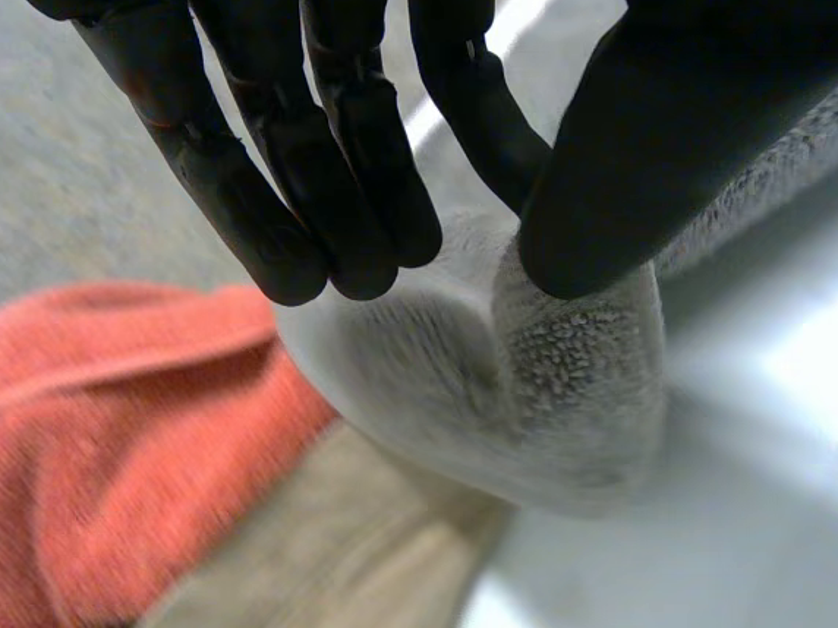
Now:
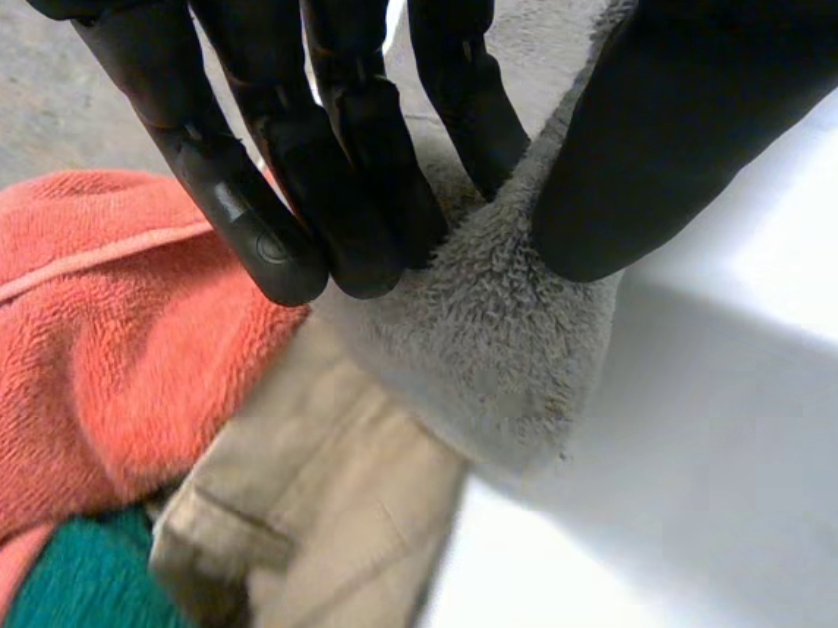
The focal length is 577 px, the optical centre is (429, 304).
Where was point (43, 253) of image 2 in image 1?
[35, 367]
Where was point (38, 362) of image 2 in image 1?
[4, 481]
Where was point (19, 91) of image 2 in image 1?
[69, 198]
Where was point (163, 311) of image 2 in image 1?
[143, 437]
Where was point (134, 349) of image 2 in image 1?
[106, 476]
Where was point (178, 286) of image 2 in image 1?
[162, 411]
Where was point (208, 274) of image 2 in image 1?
[197, 398]
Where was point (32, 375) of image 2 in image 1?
out of view
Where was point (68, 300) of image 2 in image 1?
[46, 417]
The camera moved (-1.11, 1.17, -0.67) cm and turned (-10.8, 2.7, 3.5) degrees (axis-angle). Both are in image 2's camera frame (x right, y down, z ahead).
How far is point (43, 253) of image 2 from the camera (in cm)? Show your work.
Same point in image 1: (35, 367)
Lens distortion: small
With the camera's turn undone = (35, 367) rotated by (10.8, -2.7, -3.5) degrees = (-2, 284)
Shift in x = -2 − 43 = -45 px
Pixels from centre = -2 − 429 = -431 px
Depth = (focal length × move right − pixels from centre × move ahead) / shift = (577 × (-1.11) − (-431) × (-0.67)) / (-45) = (-640.47 − 288.77) / (-45) = -929.24 / (-45) = 20.6 cm
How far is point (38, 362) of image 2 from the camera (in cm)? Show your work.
Same point in image 1: (4, 481)
Lens distortion: small
With the camera's turn undone = (4, 481) rotated by (10.8, -2.7, -3.5) degrees = (-11, 397)
Shift in x = -11 − 38 = -49 px
Pixels from centre = -11 − 429 = -440 px
Depth = (focal length × move right − pixels from centre × move ahead) / shift = (577 × (-1.11) − (-440) × (-0.67)) / (-49) = (-640.47 − 294.8) / (-49) = -935.27 / (-49) = 19.1 cm
